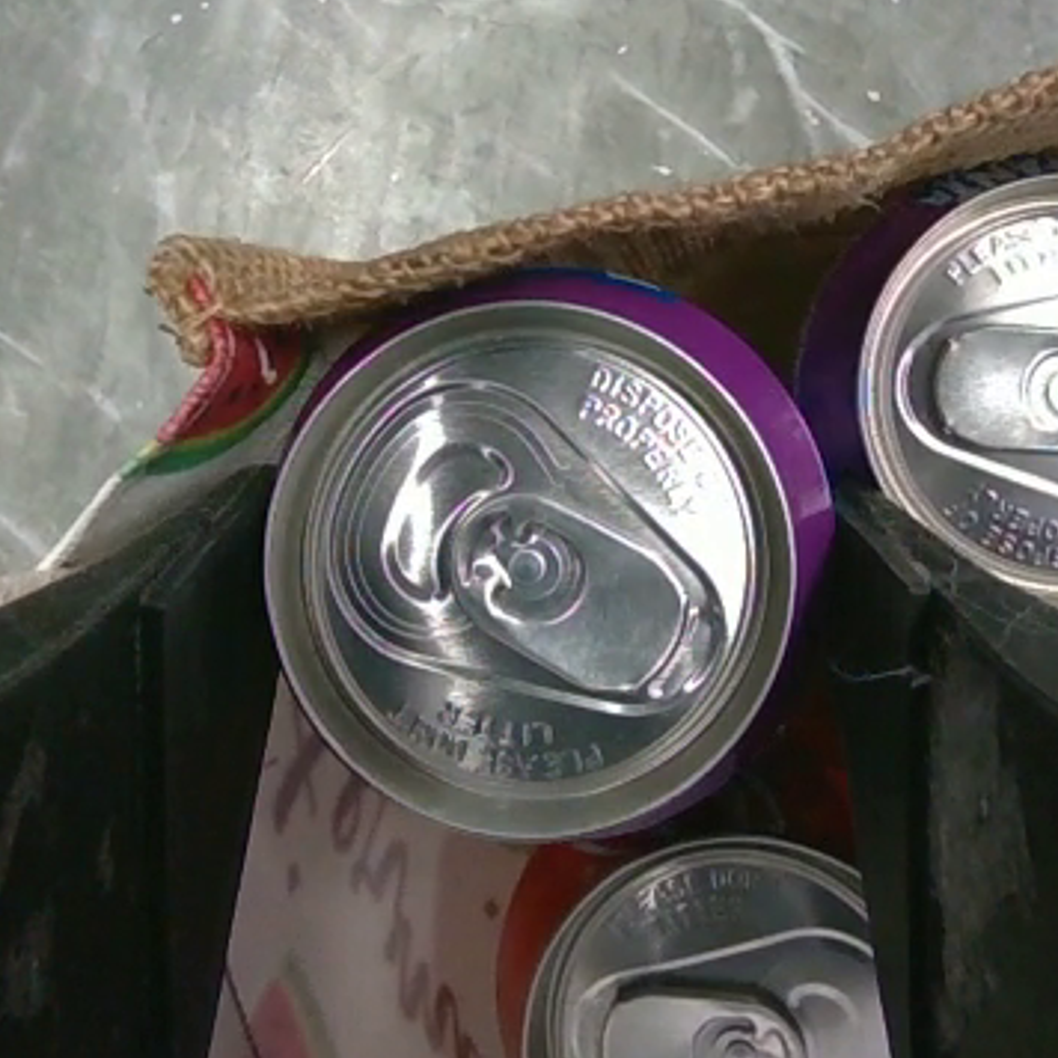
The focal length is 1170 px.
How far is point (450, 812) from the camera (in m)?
0.112
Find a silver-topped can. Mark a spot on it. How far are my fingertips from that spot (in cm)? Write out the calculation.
Where the fingertips would meet: pixel (583, 492), depth ≈ 14.9 cm
Silver-topped can: pixel (548, 518), depth ≈ 11.3 cm
Ahead = object depth − fingertip depth = 11.3 − 14.9 = -3.6 cm
Right of the fingertips ≈ -0.3 cm
Down from the fingertips ≈ -0.2 cm
Total distance = √(ahead² + right² + down²) = √((-3.6)² + (-0.3)² + (-0.2)²) = 3.6 cm
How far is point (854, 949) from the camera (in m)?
0.066
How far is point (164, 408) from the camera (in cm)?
27.2
